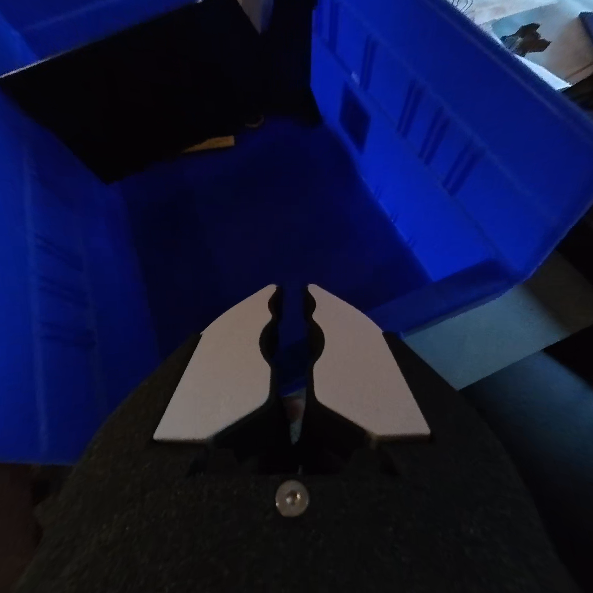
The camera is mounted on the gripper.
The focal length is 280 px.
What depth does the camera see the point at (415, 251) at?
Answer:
It's roughly 187 mm from the lens.
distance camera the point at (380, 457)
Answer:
Maybe 60 mm.
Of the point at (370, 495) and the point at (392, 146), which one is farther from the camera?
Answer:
Farther: the point at (392, 146)
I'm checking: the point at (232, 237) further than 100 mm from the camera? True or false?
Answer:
True.
